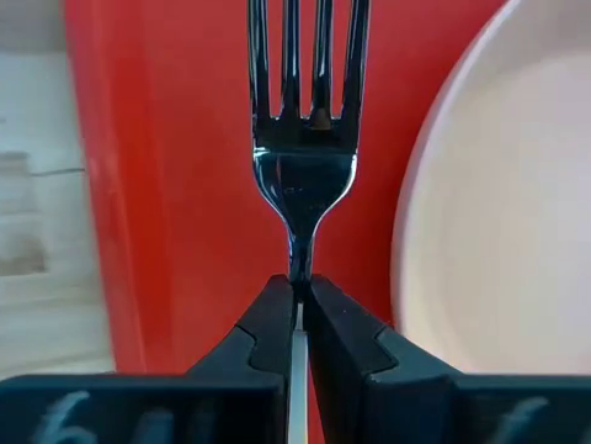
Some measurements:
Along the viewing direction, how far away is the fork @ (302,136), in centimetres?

About 9.5 centimetres from the camera.

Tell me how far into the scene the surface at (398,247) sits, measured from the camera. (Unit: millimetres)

Somewhere near 141 millimetres.

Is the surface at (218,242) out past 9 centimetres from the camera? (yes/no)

Yes.

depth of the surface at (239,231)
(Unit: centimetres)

Looks like 15.8 centimetres.

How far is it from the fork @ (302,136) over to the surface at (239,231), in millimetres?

The distance is about 72 millimetres.

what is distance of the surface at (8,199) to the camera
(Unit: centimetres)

About 13.3 centimetres.

